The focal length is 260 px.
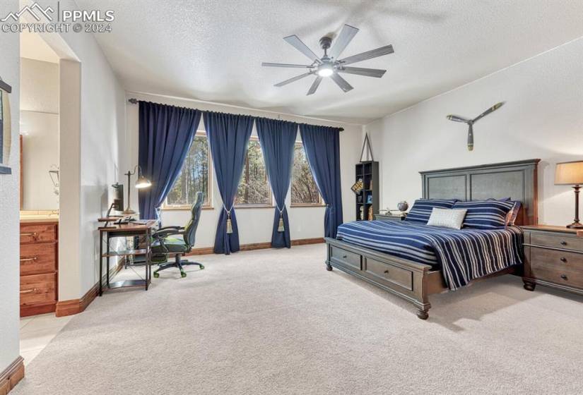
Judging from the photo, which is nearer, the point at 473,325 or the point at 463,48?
the point at 473,325

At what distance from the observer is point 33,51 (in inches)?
111

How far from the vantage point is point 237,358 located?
178 cm

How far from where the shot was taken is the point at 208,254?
16.0ft

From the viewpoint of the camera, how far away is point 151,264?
165 inches

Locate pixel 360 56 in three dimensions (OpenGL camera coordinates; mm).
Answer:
(690, 1419, -2627)

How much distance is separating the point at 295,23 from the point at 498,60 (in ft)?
9.28

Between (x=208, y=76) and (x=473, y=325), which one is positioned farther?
(x=208, y=76)

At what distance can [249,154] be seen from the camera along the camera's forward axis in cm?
550

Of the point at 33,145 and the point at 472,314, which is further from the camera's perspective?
the point at 33,145

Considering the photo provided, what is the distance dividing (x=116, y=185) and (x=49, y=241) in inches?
39.1

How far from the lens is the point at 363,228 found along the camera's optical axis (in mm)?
3422

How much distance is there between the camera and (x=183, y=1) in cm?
239

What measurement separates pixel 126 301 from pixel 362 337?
240cm

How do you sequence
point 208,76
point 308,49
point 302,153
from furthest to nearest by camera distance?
1. point 302,153
2. point 208,76
3. point 308,49

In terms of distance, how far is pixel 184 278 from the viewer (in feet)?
11.6

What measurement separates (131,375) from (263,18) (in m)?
3.15

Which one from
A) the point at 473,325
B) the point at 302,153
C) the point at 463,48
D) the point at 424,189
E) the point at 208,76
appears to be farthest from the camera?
the point at 302,153

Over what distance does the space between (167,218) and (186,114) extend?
191cm

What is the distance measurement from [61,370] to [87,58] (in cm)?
283

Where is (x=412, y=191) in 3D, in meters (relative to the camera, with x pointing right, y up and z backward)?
(2.44, 0.12, -5.27)

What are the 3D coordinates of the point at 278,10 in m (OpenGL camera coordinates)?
(-0.12, 1.80, -2.51)

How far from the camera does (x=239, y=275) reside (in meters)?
3.64
